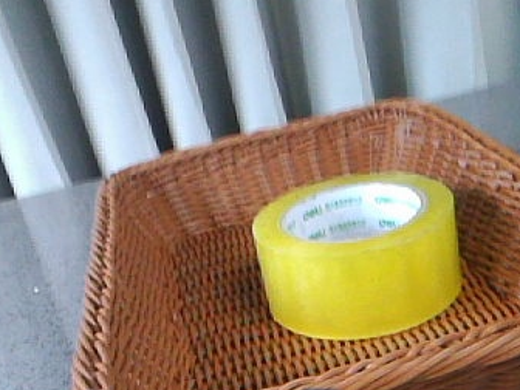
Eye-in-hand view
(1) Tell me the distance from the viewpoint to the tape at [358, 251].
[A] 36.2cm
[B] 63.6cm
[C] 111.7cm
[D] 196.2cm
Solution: A
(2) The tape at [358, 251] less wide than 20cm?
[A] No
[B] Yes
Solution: B
